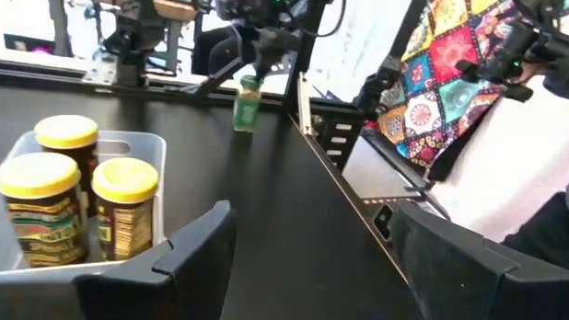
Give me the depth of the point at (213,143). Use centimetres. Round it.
roughly 55 cm
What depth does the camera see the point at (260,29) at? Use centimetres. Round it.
roughly 44 cm
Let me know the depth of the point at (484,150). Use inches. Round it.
roughly 87 in
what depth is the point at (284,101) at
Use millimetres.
roughly 762 mm
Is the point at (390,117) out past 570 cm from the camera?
no
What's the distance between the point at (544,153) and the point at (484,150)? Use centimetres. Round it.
roughly 40 cm
